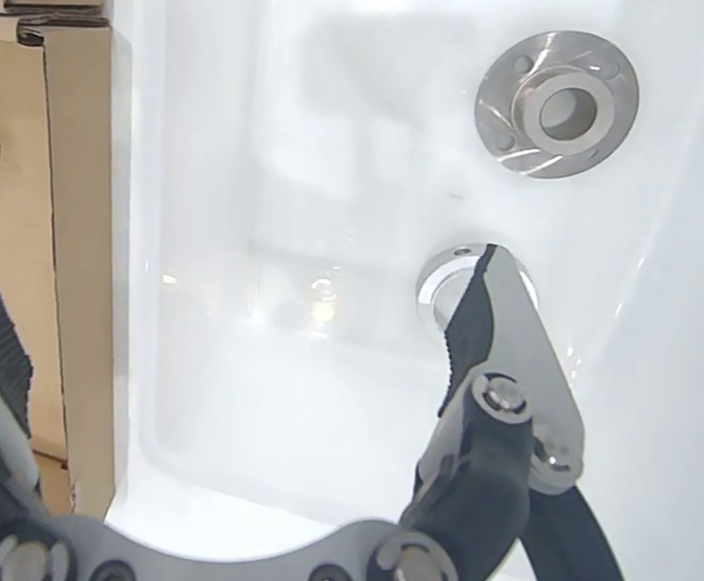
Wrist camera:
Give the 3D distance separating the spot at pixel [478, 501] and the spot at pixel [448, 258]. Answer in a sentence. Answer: Measured point to point, the spot at pixel [478, 501] and the spot at pixel [448, 258] are 6.7 in apart.
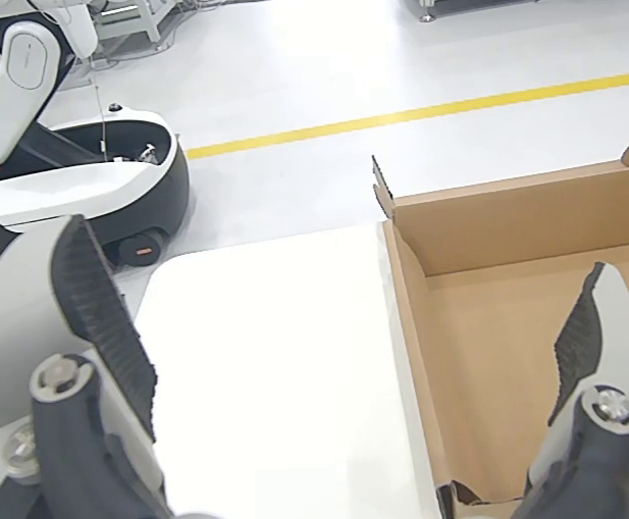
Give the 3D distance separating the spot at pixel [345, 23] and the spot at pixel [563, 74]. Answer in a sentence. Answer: Measured point to point, the spot at pixel [345, 23] and the spot at pixel [563, 74] are 57.8 in apart.
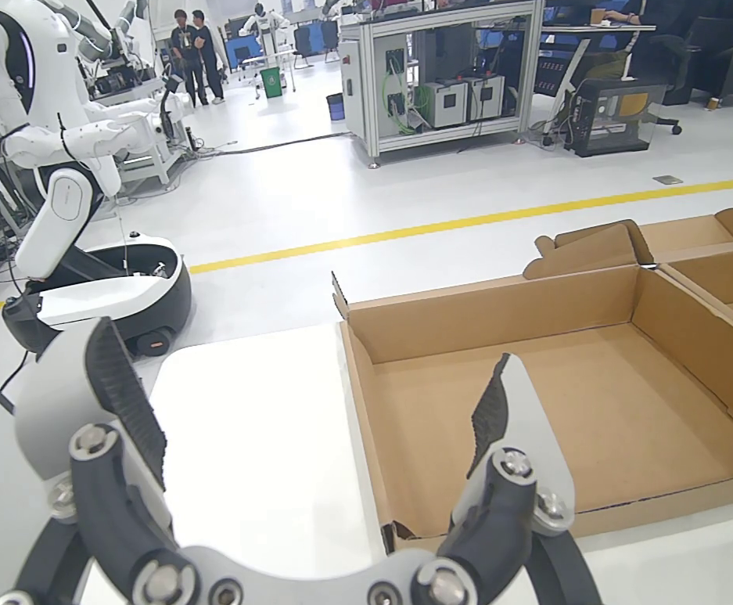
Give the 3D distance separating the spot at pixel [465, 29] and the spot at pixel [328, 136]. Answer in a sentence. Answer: Measured point to point, the spot at pixel [465, 29] and the spot at pixel [328, 136] are 56.0 in apart.
